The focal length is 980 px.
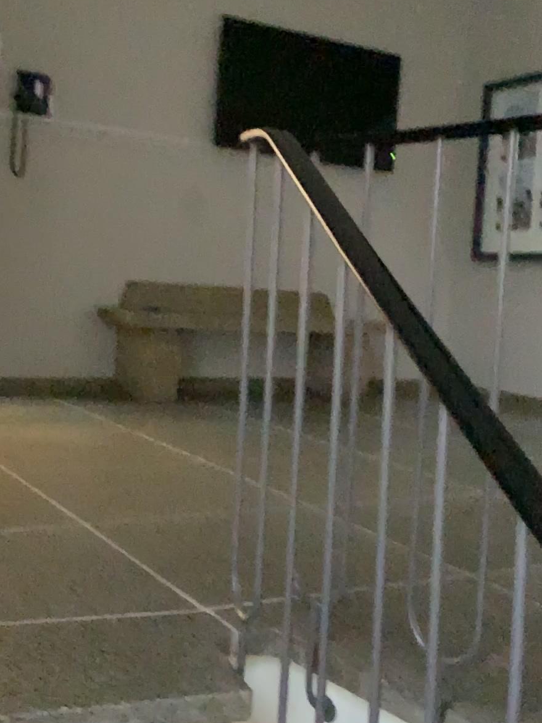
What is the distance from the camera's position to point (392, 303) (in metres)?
1.11

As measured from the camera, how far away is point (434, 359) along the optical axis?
3.47 ft

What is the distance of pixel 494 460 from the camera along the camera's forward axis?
98 cm

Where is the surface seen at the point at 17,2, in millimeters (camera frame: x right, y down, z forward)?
(-1289, -1826, 4907)

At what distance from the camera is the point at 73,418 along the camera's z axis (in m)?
4.20

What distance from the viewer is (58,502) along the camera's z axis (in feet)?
8.92

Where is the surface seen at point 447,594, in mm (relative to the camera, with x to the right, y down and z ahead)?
(376, 494, 2108)

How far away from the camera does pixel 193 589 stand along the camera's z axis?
207 centimetres

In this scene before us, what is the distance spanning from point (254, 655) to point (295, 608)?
137mm

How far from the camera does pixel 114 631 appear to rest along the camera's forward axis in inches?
70.3

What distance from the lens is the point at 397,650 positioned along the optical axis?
195 centimetres

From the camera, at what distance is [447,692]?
1.72 m

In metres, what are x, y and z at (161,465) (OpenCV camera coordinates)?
(-0.37, 0.35, 3.35)
